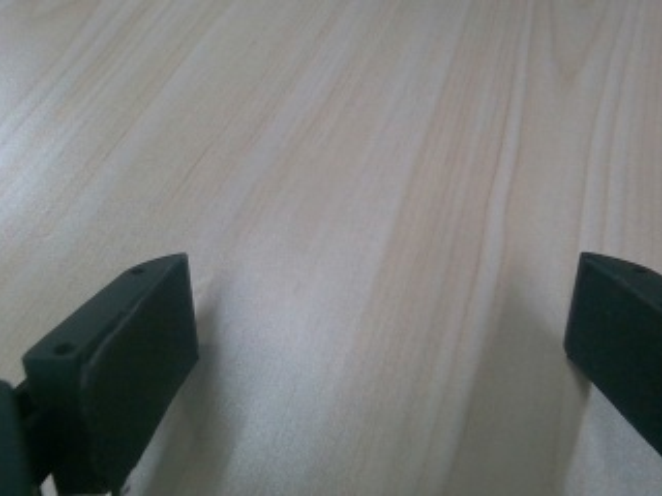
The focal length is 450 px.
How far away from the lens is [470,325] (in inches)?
4.20

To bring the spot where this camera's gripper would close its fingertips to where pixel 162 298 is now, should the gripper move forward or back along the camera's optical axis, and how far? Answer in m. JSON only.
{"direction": "back", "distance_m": 0.035}

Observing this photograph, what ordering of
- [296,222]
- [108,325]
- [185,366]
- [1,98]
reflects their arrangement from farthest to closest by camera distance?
1. [1,98]
2. [296,222]
3. [185,366]
4. [108,325]

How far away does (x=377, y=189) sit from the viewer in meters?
0.13

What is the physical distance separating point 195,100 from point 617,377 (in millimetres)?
132

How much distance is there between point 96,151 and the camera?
132 millimetres

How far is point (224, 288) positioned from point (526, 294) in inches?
2.95

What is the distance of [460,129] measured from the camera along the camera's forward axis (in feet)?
0.45

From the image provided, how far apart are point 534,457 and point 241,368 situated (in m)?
0.07

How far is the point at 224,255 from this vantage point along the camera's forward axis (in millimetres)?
116

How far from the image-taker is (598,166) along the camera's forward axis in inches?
5.10

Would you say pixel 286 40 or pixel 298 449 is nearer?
pixel 298 449

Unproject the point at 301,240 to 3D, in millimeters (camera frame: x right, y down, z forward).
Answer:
(-8, -2, 118)

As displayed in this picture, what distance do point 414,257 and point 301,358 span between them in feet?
0.13

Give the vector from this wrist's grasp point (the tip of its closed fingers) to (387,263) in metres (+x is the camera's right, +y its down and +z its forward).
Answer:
(0.003, -0.004, 0.001)

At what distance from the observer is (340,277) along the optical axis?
113mm

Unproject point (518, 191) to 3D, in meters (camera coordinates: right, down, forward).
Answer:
(0.053, -0.016, 0.125)

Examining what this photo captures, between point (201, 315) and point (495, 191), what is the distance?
0.09m

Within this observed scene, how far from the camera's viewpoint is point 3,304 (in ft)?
0.36

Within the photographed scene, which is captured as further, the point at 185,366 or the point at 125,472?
the point at 185,366

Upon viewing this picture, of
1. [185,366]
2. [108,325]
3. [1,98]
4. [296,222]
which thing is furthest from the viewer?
[1,98]

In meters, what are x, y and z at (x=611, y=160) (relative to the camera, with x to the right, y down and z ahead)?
(0.083, -0.026, 0.131)

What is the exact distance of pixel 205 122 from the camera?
5.41 inches

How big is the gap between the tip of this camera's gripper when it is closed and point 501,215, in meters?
0.04

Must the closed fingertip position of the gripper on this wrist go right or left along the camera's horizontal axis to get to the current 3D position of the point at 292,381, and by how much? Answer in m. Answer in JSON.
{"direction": "left", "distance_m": 0.020}

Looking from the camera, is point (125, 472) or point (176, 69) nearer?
point (125, 472)

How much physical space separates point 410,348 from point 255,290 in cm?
4.0
